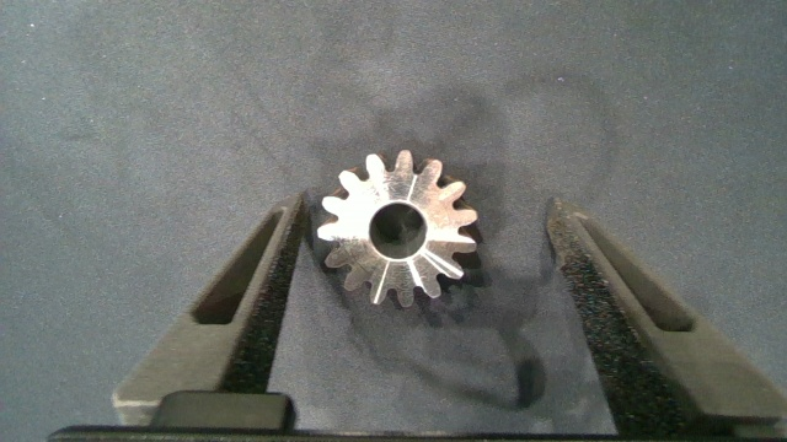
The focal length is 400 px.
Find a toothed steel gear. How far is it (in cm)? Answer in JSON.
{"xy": [397, 235], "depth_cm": 12.0}
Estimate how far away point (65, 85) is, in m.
0.12
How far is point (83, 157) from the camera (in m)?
0.13
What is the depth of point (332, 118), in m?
0.12
